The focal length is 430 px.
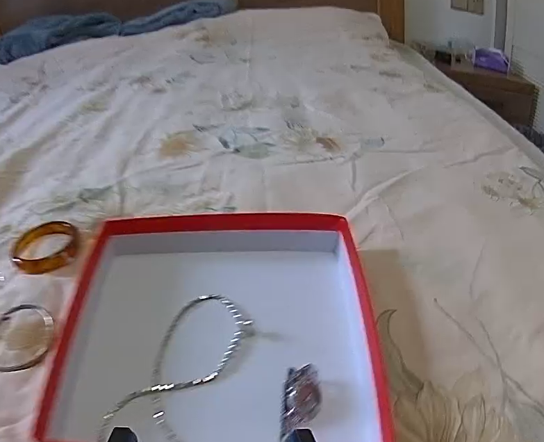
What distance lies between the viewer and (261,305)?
1.065 feet

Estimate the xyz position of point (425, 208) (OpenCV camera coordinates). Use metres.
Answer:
(0.152, -0.018, 0.409)

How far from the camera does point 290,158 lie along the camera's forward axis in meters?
0.53

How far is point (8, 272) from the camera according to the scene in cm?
38.4

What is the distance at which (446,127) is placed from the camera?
2.055 feet

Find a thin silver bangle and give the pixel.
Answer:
(19, 338)

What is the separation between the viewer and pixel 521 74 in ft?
5.19

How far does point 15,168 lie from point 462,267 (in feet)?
1.98

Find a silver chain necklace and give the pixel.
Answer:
(201,354)

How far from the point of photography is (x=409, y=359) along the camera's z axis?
27.4cm

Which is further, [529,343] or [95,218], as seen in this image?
[95,218]

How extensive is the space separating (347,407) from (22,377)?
0.24 m

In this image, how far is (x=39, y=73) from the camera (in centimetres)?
126.6

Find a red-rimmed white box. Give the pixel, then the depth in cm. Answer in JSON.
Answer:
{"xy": [361, 301], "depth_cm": 29.0}

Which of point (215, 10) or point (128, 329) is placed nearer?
point (128, 329)

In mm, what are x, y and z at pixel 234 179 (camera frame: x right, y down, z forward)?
(-41, -47, 481)

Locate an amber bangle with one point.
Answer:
[46,249]

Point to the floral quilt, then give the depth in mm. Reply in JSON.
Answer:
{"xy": [340, 135], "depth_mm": 590}

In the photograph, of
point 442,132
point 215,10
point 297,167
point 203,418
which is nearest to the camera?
point 203,418

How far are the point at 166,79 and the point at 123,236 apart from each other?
662 millimetres

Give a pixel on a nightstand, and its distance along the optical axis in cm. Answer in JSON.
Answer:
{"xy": [490, 83], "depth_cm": 147.0}

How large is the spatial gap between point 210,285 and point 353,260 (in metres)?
0.12

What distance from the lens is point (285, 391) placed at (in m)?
0.26
